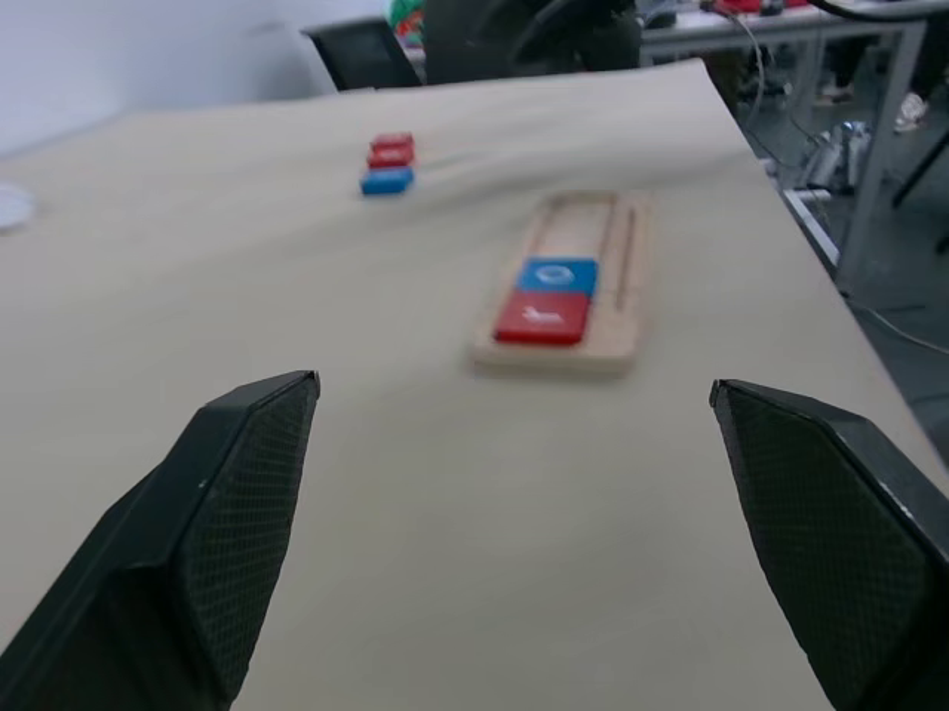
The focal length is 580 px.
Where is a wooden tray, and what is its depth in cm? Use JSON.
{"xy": [601, 225], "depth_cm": 29.1}
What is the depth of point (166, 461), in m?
0.066
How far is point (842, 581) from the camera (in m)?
0.067
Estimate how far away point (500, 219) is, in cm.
32.0
